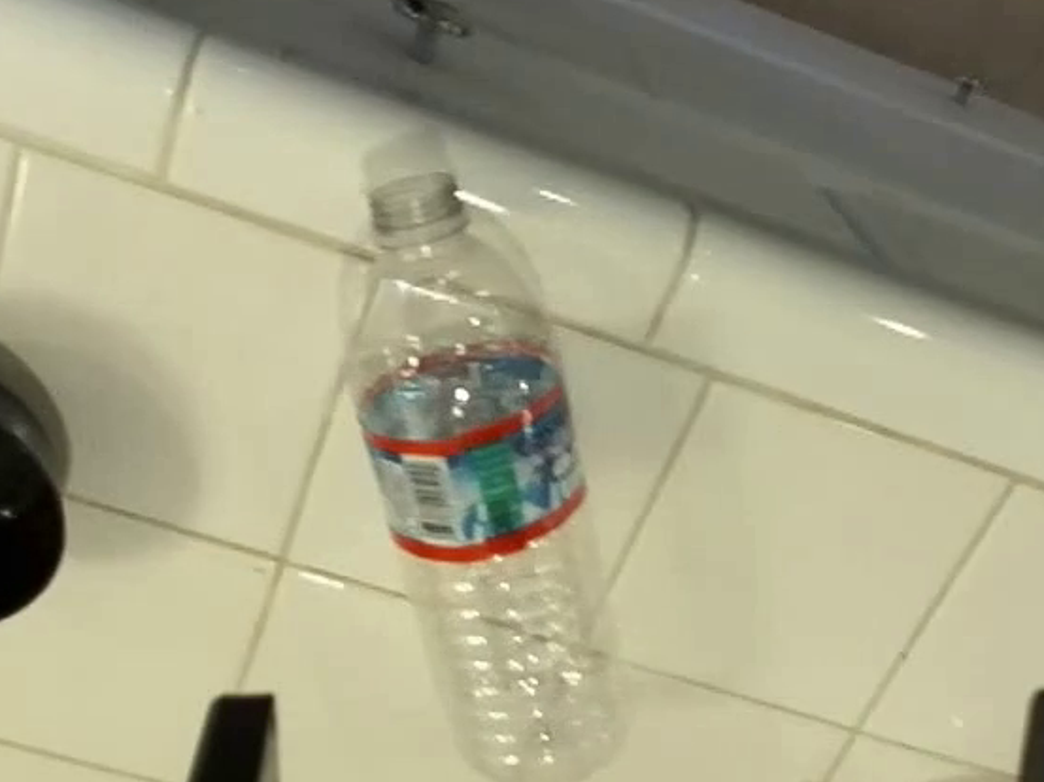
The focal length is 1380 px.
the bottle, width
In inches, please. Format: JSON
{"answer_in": 2.4}
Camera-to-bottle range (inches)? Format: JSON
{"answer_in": 15.5}
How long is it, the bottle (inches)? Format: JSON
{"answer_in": 8.9}
